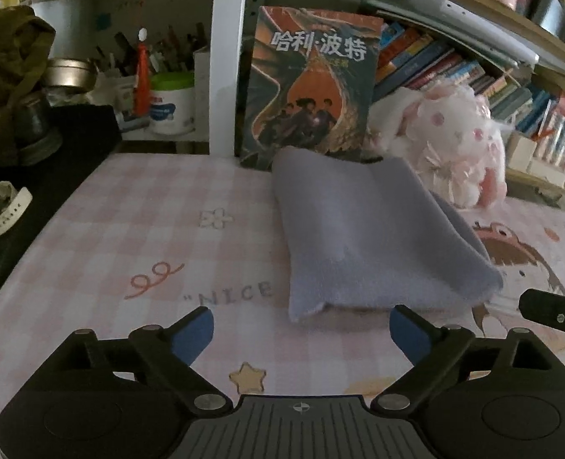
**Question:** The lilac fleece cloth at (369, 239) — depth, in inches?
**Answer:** That's 10.0in.

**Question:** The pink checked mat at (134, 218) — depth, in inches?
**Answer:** That's 12.8in.

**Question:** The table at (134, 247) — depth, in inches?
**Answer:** That's 11.4in.

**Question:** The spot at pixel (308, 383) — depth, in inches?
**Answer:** That's 7.9in.

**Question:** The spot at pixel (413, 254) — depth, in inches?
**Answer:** That's 9.7in.

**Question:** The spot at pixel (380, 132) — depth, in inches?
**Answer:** That's 16.0in.

